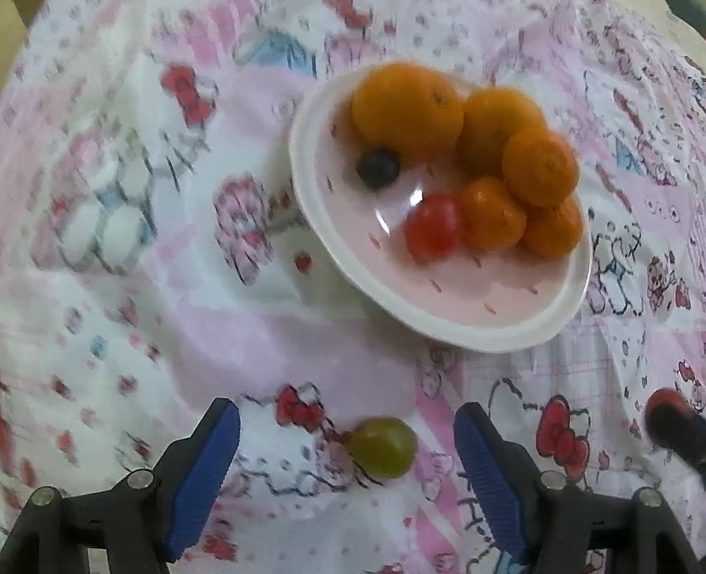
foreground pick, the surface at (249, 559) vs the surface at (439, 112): the surface at (249, 559)
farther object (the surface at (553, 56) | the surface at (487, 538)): the surface at (553, 56)
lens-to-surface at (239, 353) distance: 15.5 centimeters
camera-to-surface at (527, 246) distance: 20.6 centimeters
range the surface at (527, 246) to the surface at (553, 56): 26.9 centimeters
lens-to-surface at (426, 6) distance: 24.7 centimeters
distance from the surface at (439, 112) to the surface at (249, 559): 23.5 centimeters
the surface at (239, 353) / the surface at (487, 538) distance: 16.3 centimeters
